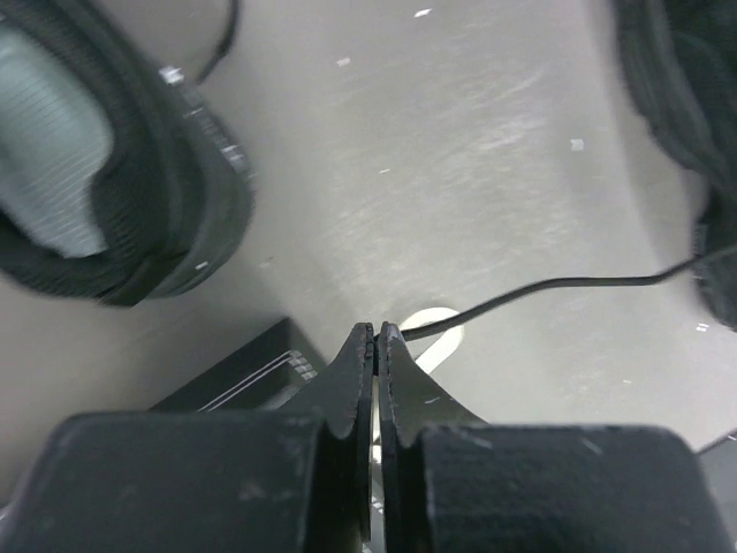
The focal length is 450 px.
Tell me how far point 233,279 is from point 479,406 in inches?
7.13

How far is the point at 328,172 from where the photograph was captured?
237mm

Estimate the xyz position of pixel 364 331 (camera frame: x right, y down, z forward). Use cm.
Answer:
(-0.3, 1.6, 13.6)

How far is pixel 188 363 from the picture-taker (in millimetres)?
255

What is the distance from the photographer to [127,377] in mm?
251

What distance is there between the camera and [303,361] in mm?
223

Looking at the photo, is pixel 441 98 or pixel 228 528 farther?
pixel 441 98

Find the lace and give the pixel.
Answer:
[544, 285]

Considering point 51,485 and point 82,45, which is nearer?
point 51,485

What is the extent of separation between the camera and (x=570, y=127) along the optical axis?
0.254 metres

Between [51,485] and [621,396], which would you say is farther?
[621,396]

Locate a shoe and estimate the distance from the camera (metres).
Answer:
[104, 172], 0.121 metres

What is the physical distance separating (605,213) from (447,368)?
0.137 meters

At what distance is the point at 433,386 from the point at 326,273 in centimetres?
16.8

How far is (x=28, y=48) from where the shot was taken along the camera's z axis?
162mm

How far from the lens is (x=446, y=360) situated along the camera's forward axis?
0.943 ft

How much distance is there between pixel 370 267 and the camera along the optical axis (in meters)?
0.258

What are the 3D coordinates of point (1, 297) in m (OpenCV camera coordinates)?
(-0.189, 0.010, 0.225)

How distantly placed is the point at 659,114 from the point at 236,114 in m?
0.227
